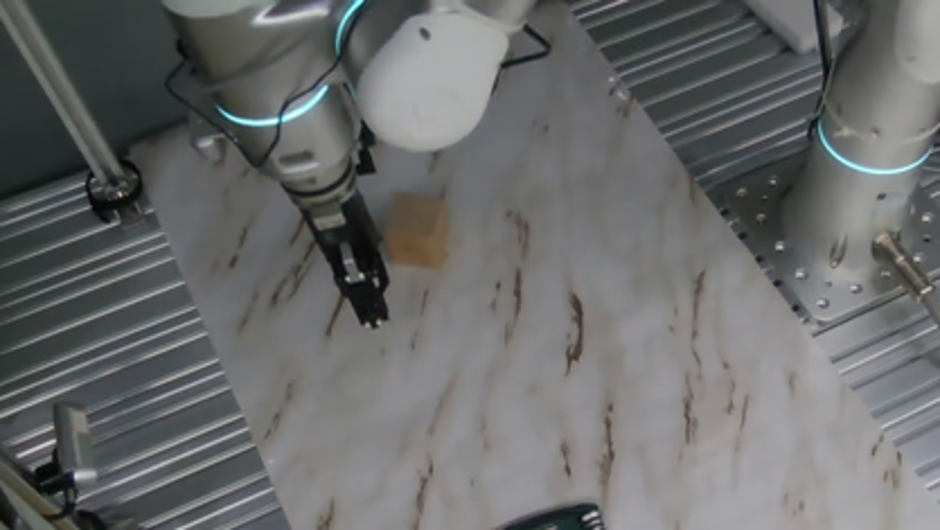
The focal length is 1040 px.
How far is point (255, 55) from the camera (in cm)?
78.9
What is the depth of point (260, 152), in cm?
88.0
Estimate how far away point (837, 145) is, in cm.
108.6
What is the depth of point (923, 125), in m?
1.04
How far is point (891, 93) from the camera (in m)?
1.00
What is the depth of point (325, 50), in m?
0.79
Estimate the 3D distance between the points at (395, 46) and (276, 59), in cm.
12.9
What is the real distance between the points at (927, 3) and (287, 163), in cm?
56.3
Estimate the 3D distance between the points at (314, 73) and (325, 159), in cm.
8.1
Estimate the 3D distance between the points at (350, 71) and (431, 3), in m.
0.09
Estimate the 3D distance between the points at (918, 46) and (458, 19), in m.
0.44
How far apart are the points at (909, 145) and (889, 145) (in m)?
0.02
